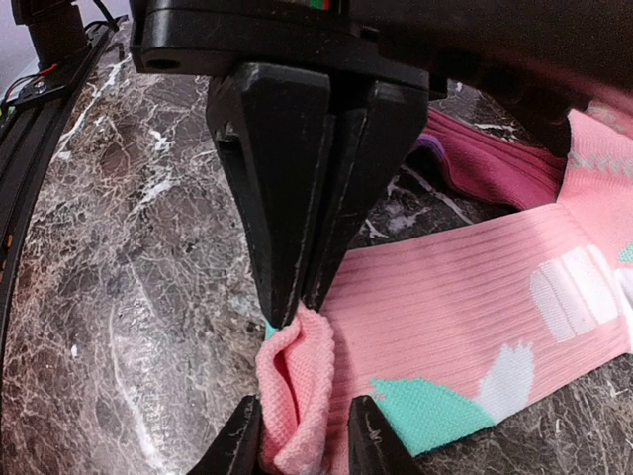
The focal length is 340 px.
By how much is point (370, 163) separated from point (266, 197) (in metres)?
0.03

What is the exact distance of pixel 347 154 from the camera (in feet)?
0.27

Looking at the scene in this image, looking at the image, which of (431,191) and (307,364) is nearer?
(307,364)

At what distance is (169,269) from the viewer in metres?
0.14

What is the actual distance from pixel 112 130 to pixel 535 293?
0.27 m

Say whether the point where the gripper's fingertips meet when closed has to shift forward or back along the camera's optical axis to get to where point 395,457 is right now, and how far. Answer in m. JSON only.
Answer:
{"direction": "back", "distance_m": 0.033}

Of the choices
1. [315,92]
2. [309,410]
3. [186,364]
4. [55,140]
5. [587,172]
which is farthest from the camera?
[55,140]

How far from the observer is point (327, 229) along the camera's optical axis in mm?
92

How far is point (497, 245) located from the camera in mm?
140

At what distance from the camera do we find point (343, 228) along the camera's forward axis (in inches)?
3.65

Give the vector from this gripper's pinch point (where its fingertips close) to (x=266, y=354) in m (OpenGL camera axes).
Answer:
(-0.013, 0.015, -0.009)

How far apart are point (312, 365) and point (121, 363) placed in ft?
0.24

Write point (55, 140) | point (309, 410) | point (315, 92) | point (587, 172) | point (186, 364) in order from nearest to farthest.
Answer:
point (315, 92)
point (309, 410)
point (186, 364)
point (587, 172)
point (55, 140)

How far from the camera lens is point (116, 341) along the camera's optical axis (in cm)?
11.3

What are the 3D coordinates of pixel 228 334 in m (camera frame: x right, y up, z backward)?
(-0.029, -0.035, -0.119)

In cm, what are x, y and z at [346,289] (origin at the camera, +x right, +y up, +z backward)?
(1.5, -2.0, -12.8)

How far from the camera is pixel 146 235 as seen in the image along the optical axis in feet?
0.48

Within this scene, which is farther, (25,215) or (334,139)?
(25,215)

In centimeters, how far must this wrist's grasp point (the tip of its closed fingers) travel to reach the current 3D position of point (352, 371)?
2.2

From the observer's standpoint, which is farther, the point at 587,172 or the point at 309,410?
the point at 587,172

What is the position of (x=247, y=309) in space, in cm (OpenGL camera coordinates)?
(-2.2, -2.7, -12.6)

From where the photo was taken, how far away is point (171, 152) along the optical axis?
18.4 cm

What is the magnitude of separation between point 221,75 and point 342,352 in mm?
94

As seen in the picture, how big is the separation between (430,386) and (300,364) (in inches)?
1.83

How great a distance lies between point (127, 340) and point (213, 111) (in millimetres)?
91

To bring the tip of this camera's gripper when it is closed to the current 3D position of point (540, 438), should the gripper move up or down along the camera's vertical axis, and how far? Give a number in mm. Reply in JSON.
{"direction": "down", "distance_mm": 24}

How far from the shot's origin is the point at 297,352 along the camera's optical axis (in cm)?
10.3
